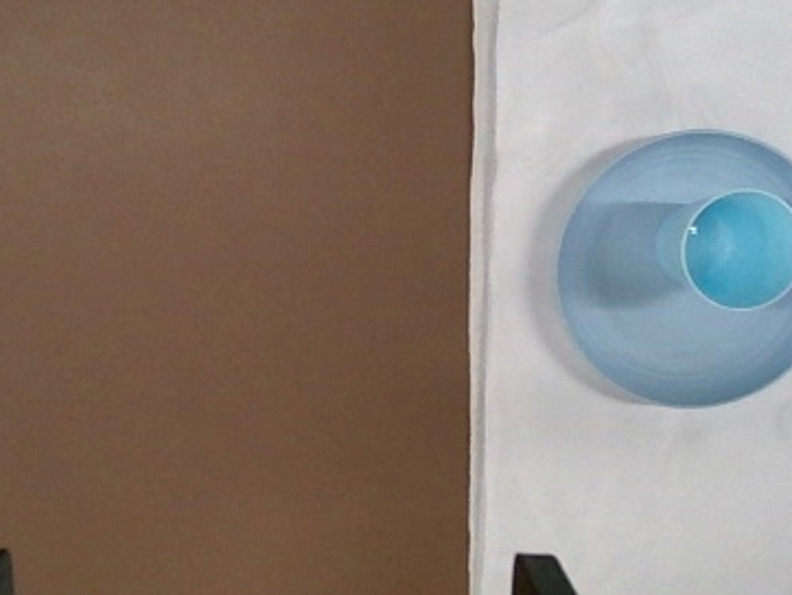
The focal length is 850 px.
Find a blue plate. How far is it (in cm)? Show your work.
Pixel: (670, 348)
Edge pixels: (697, 132), (697, 405)
Span in the image = 405 − 132 = 273 px
Physical span ≈ 19.7 cm
Distance from the camera = focal length × physical span ÷ span in the image = 850 × 19.7 ÷ 273 = 61.3 cm
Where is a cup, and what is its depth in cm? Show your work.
Pixel: (734, 246)
Edge pixels: (732, 191), (732, 309)
Span in the image = 309 − 191 = 118 px
Physical span ≈ 8.2 cm
Distance from the camera = focal length × physical span ÷ span in the image = 850 × 8.2 ÷ 118 = 59.1 cm
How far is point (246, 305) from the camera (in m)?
0.642
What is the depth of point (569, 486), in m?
0.629
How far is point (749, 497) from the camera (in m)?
0.618
